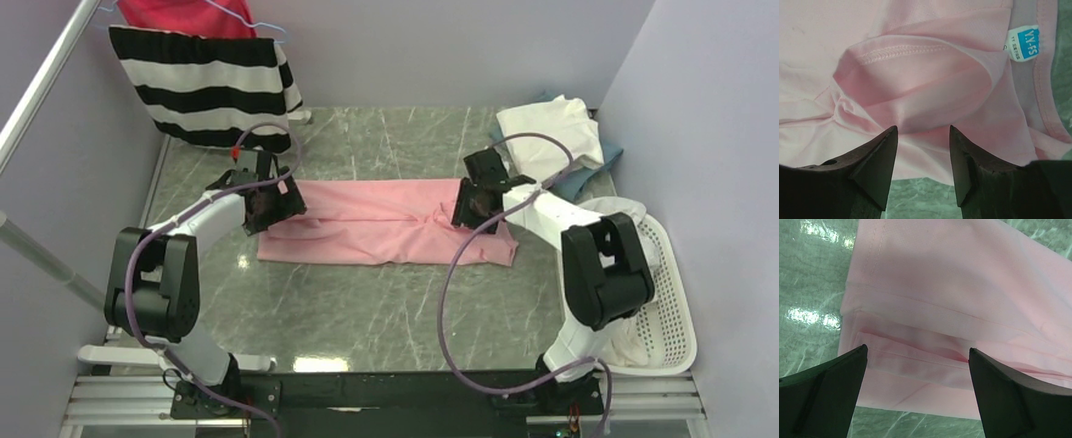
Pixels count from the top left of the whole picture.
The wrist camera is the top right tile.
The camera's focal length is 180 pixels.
[INFO] the neck label near [1024, 42] distance to camera: 14 cm.
[INFO] the neck label near [1024, 42] sideways correction: 8 cm right.
[INFO] fingers to the tucked sleeve near [917, 77] forward along the gripper's pointing direction: 4 cm.
